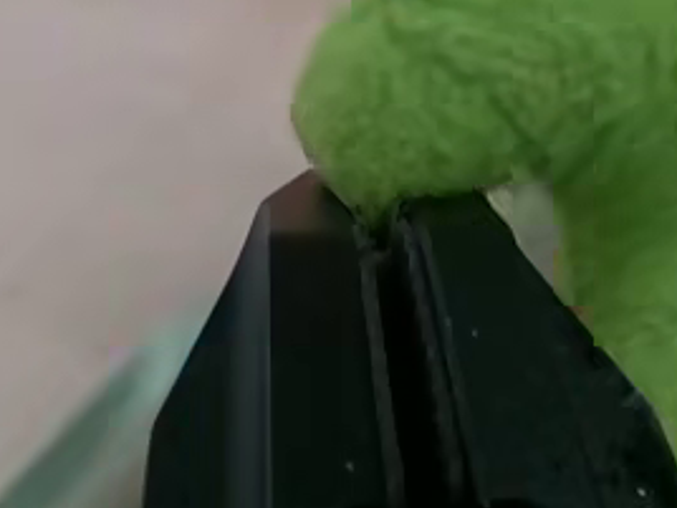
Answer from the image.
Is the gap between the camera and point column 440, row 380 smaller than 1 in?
No.
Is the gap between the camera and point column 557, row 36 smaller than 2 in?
No.
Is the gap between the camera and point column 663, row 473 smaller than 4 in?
Yes.
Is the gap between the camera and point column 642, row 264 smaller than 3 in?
No.
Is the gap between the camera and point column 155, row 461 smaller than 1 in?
No.
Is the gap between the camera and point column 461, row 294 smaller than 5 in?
Yes.
